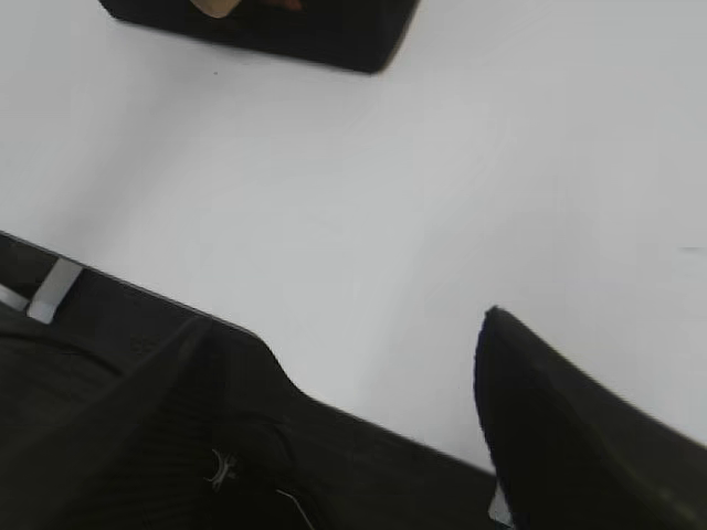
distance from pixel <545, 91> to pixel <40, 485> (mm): 410
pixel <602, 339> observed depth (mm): 326
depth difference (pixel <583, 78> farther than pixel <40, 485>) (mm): 343
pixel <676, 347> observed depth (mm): 321
